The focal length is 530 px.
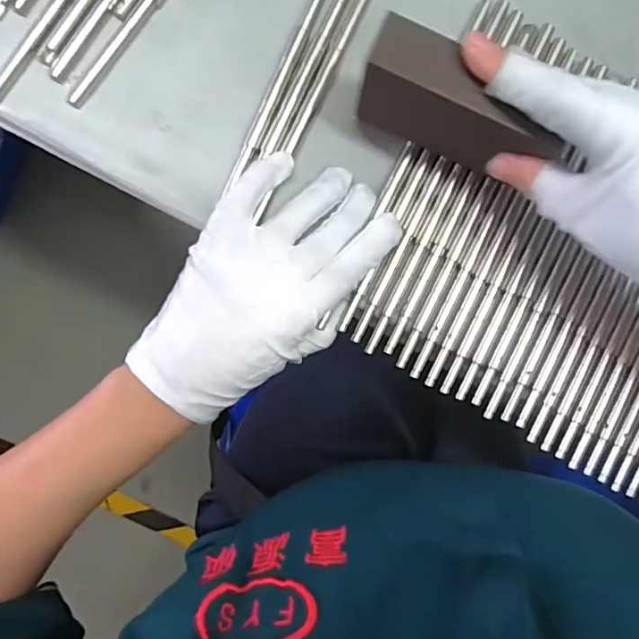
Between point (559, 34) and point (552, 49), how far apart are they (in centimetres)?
1.1

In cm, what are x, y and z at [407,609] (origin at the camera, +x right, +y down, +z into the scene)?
(3.3, 10.9, 20.0)

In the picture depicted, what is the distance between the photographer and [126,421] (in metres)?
0.284

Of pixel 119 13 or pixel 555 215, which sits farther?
pixel 119 13

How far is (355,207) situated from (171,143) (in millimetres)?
111

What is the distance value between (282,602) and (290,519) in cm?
4.2

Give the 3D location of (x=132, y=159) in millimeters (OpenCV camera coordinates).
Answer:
(-105, -90, 299)

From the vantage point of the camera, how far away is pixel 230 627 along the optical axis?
20.6 cm

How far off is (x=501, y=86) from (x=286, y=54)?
0.133 metres

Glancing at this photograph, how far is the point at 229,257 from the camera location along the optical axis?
0.272 m

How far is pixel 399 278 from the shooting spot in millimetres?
305

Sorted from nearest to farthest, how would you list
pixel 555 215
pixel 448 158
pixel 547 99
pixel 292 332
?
pixel 547 99, pixel 555 215, pixel 292 332, pixel 448 158

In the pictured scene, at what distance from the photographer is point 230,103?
303 mm

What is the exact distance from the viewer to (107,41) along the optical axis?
0.960ft

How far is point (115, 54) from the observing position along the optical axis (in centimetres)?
29.4

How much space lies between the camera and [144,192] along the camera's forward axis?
302mm

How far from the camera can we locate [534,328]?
0.310m

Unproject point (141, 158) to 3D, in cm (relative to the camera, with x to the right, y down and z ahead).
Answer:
(-10.0, -9.1, 30.0)

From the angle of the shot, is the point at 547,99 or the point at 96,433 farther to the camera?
the point at 96,433

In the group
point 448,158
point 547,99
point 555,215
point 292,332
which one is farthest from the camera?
point 448,158

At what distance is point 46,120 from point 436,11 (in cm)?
23.0

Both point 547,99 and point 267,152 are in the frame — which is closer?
point 547,99

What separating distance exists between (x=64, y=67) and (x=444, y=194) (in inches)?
8.78
